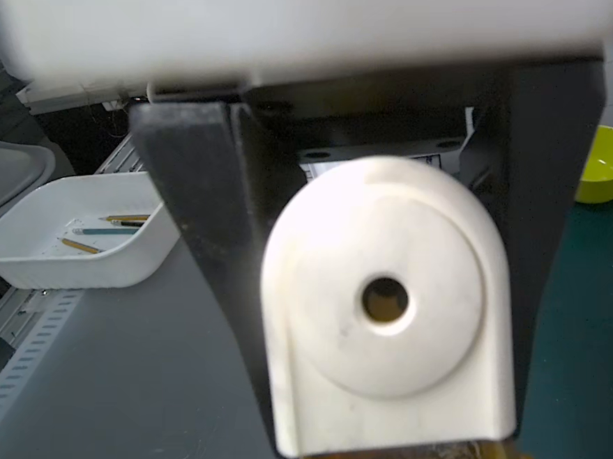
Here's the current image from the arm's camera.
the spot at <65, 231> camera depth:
803 millimetres
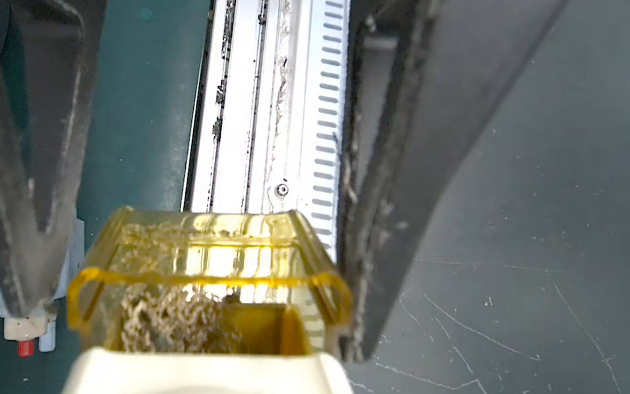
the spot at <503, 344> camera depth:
419 millimetres
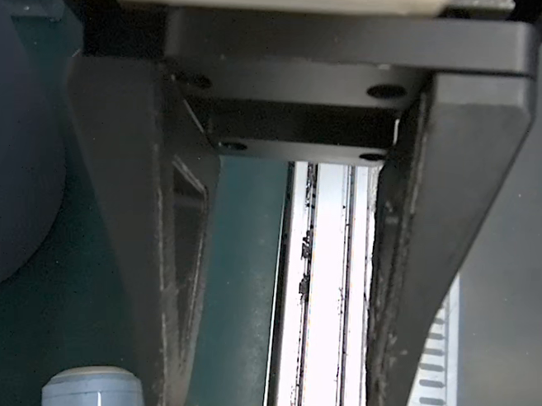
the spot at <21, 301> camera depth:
392 millimetres
